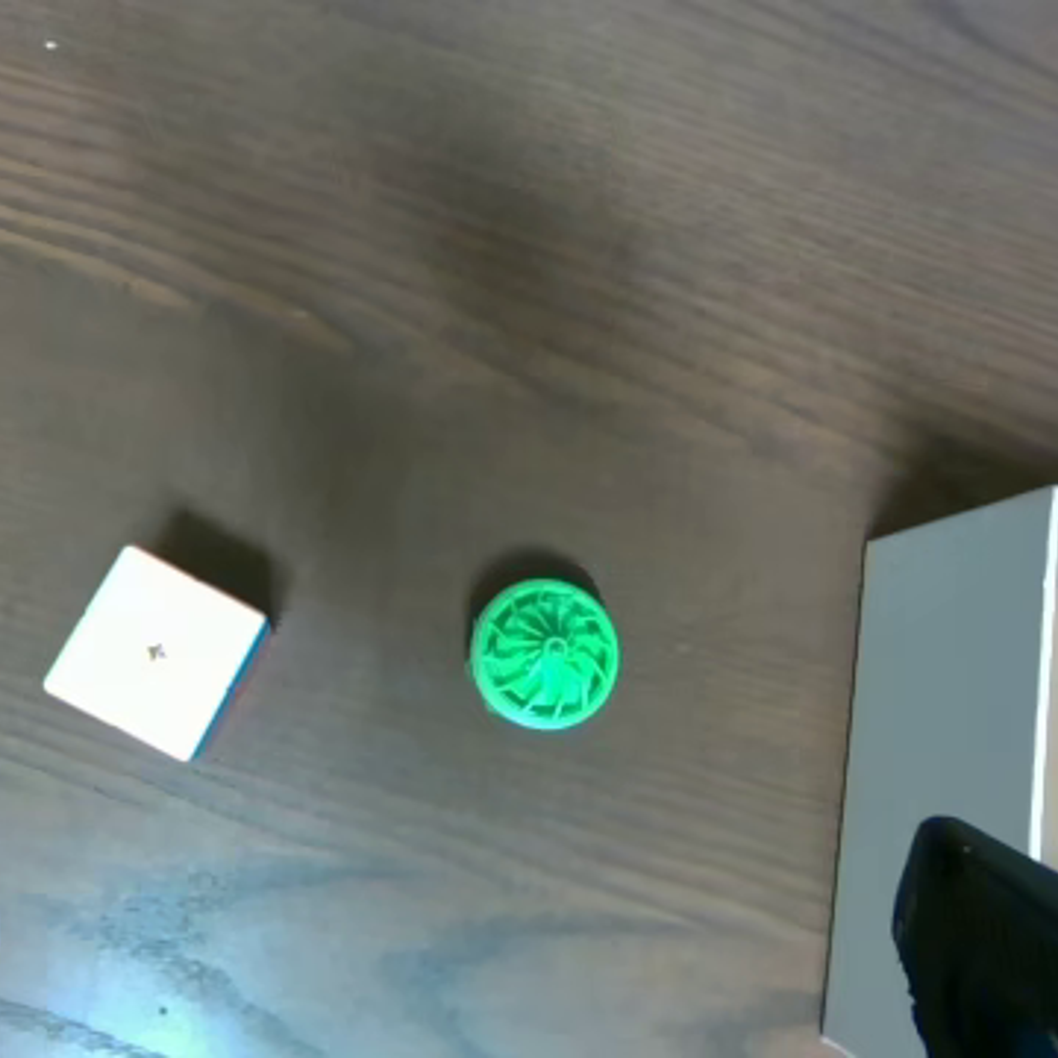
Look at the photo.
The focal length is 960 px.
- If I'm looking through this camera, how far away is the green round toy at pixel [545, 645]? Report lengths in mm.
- It's 329 mm away.
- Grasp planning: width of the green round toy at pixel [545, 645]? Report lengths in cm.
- Approximately 5.1 cm.
